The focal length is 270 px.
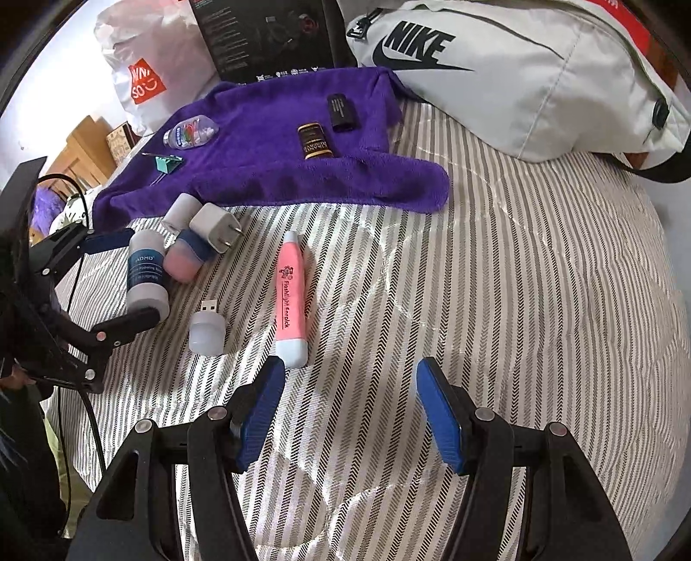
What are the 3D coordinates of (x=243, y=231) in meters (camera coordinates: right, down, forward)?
(-0.082, -0.047, 0.187)

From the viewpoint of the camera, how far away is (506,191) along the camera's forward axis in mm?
174

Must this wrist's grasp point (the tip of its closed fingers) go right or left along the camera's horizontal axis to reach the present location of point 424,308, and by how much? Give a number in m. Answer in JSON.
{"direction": "right", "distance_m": 0.040}

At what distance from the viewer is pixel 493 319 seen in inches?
5.36

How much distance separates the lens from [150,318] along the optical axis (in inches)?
5.61

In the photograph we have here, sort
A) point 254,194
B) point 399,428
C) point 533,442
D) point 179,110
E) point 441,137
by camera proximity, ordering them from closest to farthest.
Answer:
point 533,442 → point 399,428 → point 254,194 → point 441,137 → point 179,110

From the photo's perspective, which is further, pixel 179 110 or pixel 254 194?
pixel 179 110

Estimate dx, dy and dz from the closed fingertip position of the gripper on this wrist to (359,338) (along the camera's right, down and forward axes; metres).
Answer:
(0.004, -0.012, 0.013)

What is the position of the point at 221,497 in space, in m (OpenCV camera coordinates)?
(-0.029, 0.046, 0.041)

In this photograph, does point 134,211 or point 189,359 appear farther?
point 134,211

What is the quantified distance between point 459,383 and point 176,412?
0.173m

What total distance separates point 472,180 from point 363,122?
121mm

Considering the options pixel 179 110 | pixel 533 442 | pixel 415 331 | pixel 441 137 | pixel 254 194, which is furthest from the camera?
pixel 179 110

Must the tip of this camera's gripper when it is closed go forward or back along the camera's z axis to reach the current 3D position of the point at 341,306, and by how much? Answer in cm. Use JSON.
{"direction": "forward", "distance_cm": 2.2}

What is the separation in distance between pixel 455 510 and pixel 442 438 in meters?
0.071

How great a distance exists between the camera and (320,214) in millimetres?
182

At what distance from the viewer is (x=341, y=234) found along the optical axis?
17.3 cm

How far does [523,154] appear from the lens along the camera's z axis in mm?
182

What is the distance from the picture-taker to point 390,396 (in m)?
0.127

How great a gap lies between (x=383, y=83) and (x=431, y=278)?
214 mm

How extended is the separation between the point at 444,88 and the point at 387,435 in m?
0.285

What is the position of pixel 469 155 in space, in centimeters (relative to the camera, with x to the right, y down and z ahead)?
(10.5, -12.2, 19.6)

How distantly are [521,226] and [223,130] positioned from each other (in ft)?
1.121

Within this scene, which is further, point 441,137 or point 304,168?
point 441,137

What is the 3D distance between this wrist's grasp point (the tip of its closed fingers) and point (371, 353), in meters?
0.014

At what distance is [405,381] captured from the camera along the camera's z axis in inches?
5.09

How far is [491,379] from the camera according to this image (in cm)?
12.3
